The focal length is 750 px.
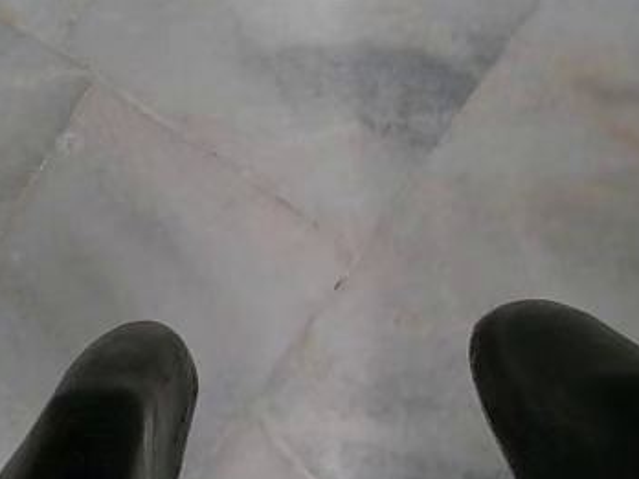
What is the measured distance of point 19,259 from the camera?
0.62 m

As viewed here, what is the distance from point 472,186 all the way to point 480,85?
0.09 metres

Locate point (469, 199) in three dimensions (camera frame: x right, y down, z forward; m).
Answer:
(0.129, -0.034, 0.678)

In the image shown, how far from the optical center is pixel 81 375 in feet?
0.26

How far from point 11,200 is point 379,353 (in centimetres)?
34.8

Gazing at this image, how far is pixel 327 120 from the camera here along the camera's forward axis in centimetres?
66.8

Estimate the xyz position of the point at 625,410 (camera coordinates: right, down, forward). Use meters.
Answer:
(0.029, 0.017, 0.074)

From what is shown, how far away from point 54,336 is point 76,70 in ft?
0.77

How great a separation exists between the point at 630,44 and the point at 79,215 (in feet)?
1.66

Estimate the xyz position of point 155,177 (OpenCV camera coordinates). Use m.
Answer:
(-0.144, -0.054, 0.644)

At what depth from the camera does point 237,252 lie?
64.6 centimetres

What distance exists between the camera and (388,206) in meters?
0.67

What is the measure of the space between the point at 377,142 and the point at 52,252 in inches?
11.81

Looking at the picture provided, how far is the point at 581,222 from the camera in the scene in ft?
2.27

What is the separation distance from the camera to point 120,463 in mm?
65

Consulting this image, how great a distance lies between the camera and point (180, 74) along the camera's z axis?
655 mm

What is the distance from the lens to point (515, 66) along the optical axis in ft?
2.28

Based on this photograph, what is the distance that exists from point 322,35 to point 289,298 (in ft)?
0.76
